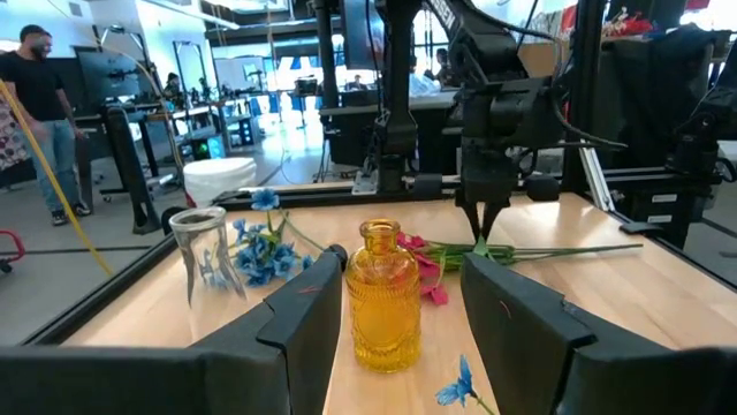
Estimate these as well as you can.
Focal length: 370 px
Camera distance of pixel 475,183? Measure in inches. 18 inches
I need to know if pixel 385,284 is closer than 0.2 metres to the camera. no
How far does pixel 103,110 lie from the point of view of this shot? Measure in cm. 332 centimetres
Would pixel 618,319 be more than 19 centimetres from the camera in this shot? yes
